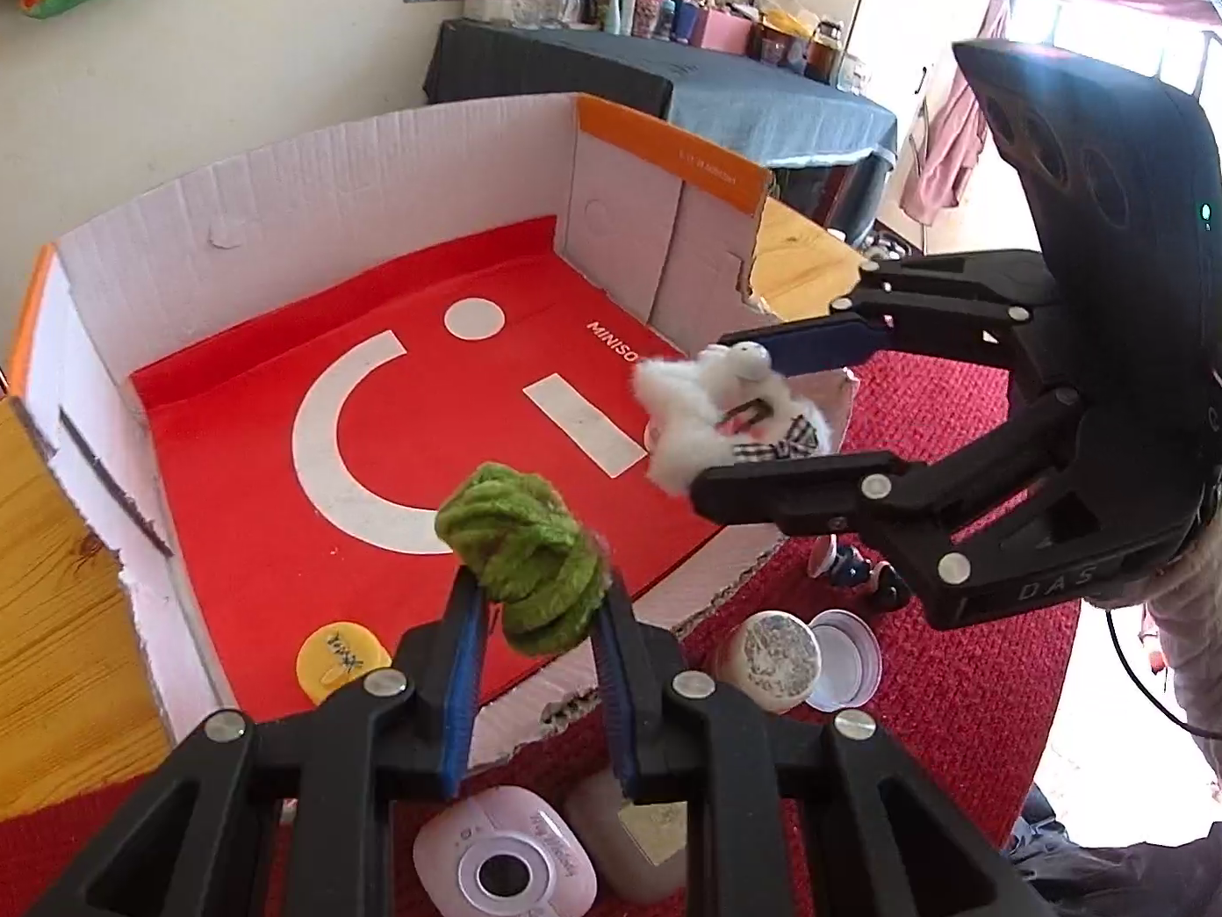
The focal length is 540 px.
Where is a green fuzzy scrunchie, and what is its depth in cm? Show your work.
Position in the image: (525, 554)
Edge pixels: (473, 470), (585, 639)
Apparent size = √((585 − 473)² + (639 − 470)²) = 203 px
Real size ≈ 4.1 cm
Distance = focal length × real size / apparent size = 540 × 4.1 / 203 = 10.9 cm
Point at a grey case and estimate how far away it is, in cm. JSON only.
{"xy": [639, 840], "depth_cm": 12.3}
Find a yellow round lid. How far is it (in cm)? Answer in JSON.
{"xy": [342, 657], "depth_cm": 14.8}
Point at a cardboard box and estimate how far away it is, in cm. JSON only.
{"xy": [327, 225], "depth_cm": 22.8}
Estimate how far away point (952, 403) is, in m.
0.290
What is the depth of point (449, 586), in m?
0.186
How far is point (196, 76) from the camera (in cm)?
69.6
